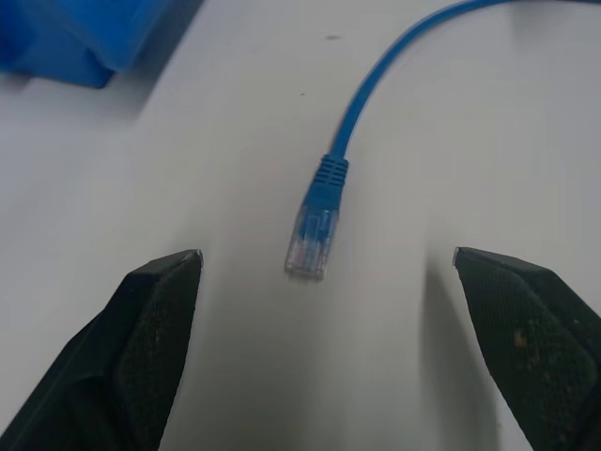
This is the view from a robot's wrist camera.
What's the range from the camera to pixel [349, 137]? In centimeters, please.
14.3 centimetres
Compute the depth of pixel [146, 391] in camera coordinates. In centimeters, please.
6.6 centimetres
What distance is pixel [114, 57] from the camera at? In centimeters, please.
12.0 centimetres
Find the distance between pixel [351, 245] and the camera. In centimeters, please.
12.3 centimetres
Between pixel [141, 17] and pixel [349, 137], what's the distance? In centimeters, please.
8.3 centimetres
